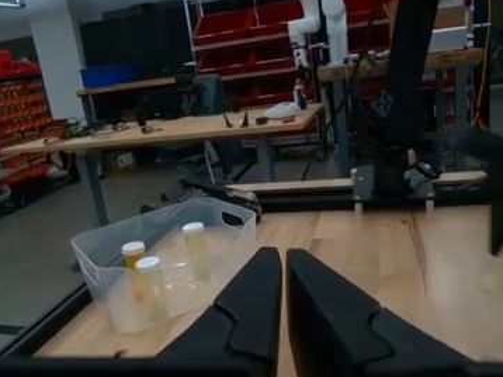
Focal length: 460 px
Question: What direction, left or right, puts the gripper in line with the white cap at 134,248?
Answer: From what I can see, left.

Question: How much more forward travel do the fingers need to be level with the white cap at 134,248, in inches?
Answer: 15.1 in ahead.

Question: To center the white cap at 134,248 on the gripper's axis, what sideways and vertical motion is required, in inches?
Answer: Go 5.7 in left and 7.3 in down.

